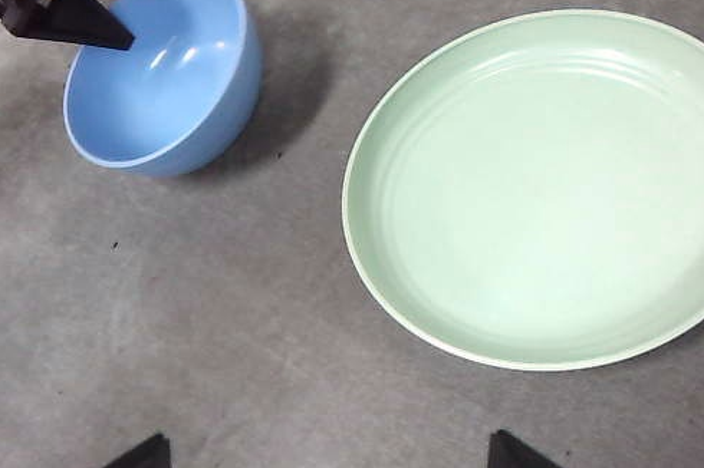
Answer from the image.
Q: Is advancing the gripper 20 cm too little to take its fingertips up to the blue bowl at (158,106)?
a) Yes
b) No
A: a)
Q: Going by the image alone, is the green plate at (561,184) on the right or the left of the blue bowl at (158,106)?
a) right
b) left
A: a)
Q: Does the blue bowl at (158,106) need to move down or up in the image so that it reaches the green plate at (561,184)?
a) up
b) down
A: b)
